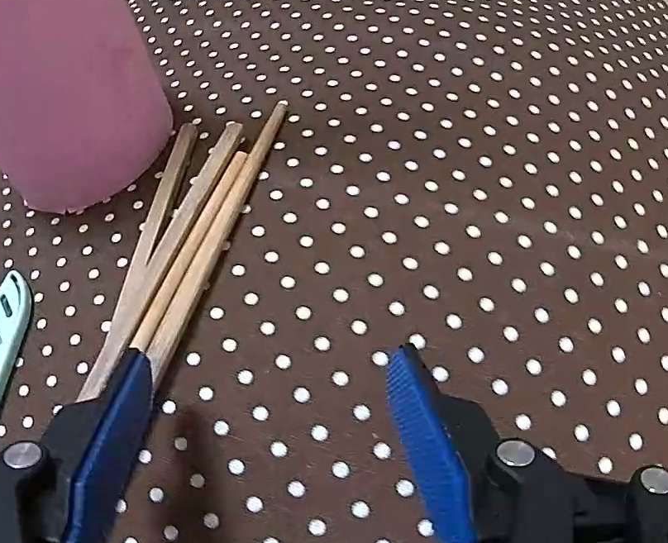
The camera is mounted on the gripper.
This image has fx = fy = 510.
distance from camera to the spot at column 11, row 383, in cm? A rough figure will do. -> around 15 cm
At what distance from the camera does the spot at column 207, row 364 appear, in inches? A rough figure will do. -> around 6 in
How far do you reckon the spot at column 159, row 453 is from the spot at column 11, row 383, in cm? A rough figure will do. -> around 6 cm
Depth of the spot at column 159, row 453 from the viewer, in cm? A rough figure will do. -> around 13 cm
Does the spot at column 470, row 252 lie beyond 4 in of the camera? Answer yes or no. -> yes
